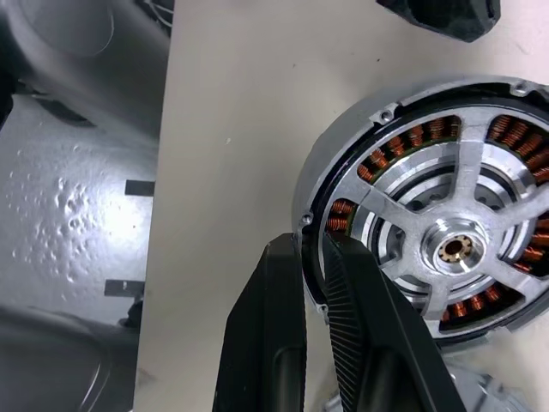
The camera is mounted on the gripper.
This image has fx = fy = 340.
viewer distance to point (145, 342) (cm) = 12.8
point (440, 21) depth (from camera) (cm) = 8.4
measured depth of point (226, 46) (cm) = 14.7
depth at point (412, 132) (cm) = 9.0
range to point (306, 258) (cm) = 10.1
estimated depth of point (519, 276) (cm) = 9.5
point (362, 37) camera range (cm) = 15.1
